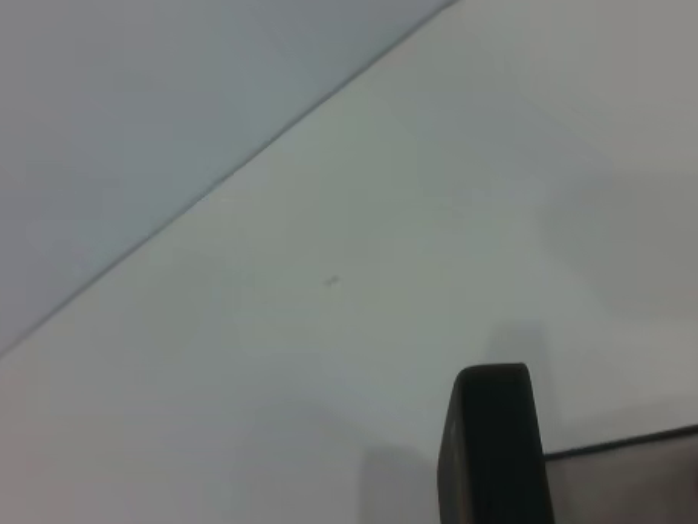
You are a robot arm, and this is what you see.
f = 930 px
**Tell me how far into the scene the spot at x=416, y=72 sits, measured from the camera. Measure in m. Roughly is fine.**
0.39

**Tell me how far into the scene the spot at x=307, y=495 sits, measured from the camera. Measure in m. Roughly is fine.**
0.31

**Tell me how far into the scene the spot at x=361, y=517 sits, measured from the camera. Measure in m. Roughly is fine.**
0.30

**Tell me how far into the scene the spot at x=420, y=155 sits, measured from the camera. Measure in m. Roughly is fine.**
0.37

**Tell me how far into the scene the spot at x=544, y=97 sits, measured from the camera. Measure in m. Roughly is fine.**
0.38

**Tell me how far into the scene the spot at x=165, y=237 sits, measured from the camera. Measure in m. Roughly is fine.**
0.37

